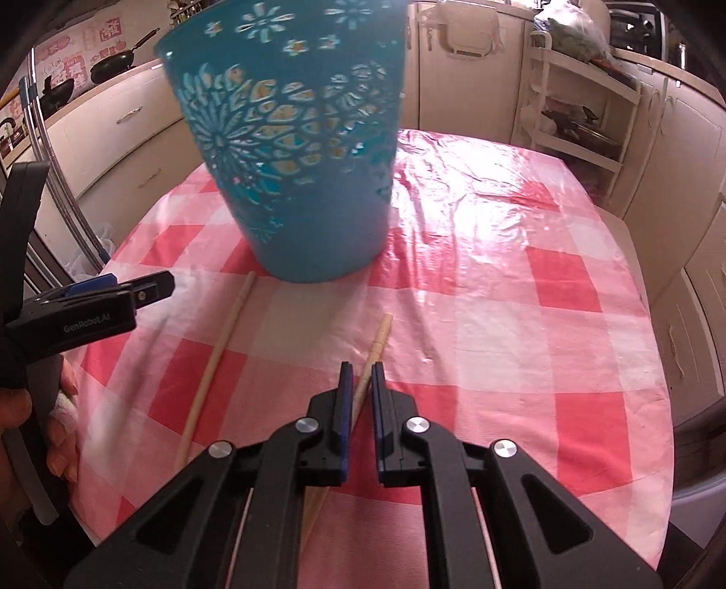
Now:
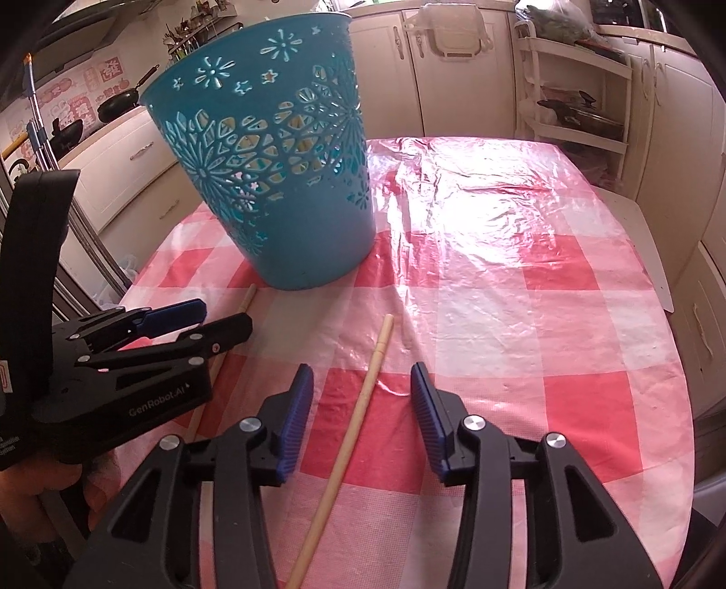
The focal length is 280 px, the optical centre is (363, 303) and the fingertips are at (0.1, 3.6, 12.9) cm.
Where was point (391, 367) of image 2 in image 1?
[412, 377]
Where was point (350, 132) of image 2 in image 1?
[392, 122]
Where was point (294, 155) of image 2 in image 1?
[335, 137]
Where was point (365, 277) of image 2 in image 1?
[379, 276]
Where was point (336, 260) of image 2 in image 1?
[351, 255]
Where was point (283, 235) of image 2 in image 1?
[303, 223]
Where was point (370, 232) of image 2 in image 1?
[386, 227]
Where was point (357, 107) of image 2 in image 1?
[402, 95]
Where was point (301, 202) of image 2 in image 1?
[331, 190]
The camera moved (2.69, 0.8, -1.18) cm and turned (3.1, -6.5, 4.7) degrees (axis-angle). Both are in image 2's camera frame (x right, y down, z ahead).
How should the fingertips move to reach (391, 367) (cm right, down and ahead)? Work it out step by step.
Same point in image 1: (412, 377)
Lens distortion: small
With the camera's turn undone = (412, 377) rotated by (-3.1, 6.5, -4.7) degrees = (453, 390)
Parallax in x = 453 - 391 = 62 px
Pixels from centre = 453 - 363 = 90 px
Depth = (focal length × move right - pixels from centre × move ahead) / parallax = (280 × 2.69 - 90 × (-1.18)) / 62 = (753.2 - (-106.2)) / 62 = 859.4 / 62 = 13.9 cm
Right of the camera = (x - centre x) × depth / focal length = (391 - 363) × 13.9 / 280 = 1.4 cm
Down from the camera = (y - centre y) × depth / focal length = (367 - 303) × 13.9 / 280 = 3.2 cm
From the fingertips = (right, down, depth) - fingertips = (1.4, 3.2, 13.9) - (0.1, 3.6, 12.9) = (1.3, -0.4, 1.0) cm
Between the fingers? maybe
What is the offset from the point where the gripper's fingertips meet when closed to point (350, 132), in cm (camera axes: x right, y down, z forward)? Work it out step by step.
Same point in image 1: (392, 122)
Lens distortion: too large to triangulate
Estimated depth ≈ 12.7 cm
Right of the camera ≈ -0.7 cm
Down from the camera ≈ -9.0 cm
From the fingertips = (right, down, depth) - fingertips = (-0.7, -9.0, 12.7) - (0.1, 3.6, 12.9) = (-0.8, -12.6, -0.2) cm
Between the fingers? no
